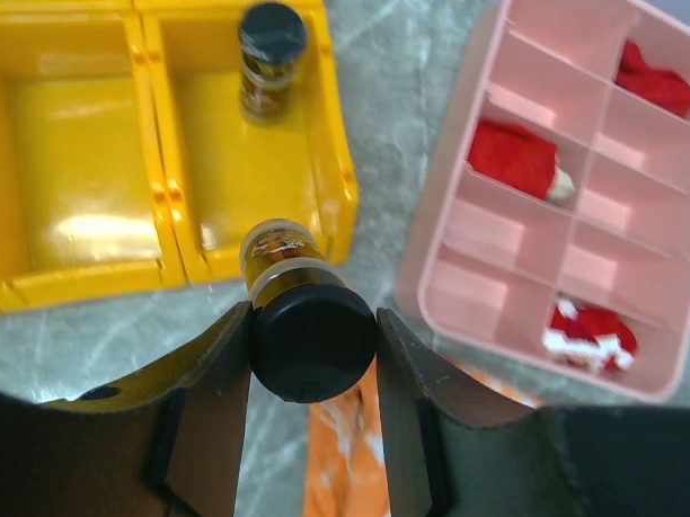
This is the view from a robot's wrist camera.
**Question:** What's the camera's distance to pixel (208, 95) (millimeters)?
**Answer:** 354

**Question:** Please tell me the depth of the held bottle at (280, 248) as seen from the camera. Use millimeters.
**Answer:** 180

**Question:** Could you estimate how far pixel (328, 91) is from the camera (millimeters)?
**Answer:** 301

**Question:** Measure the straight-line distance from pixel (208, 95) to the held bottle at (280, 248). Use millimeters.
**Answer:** 231

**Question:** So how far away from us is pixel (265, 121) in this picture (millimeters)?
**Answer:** 355

